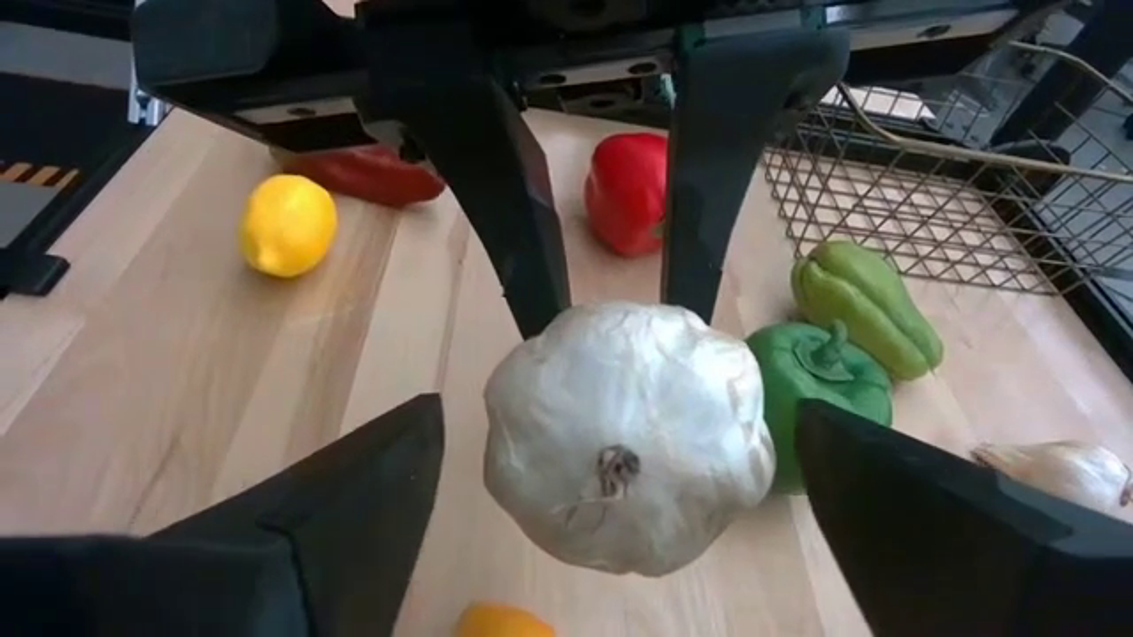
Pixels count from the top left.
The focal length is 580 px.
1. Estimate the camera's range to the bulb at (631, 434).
8.4 cm
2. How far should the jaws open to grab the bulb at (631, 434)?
4.5 cm
